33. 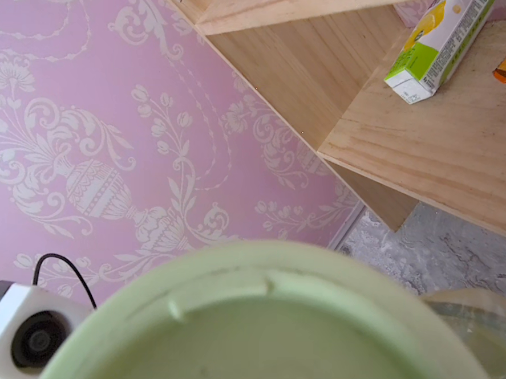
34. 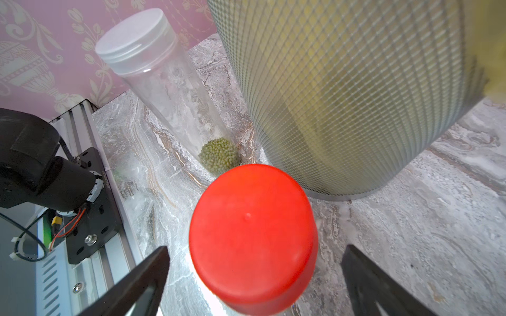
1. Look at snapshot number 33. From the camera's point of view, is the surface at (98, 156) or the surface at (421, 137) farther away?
surface at (98, 156)
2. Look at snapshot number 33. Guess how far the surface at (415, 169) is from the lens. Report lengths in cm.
38.7
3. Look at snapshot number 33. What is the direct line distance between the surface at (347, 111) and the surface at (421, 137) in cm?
14.8
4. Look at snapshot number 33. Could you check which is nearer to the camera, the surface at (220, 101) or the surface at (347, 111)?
surface at (347, 111)
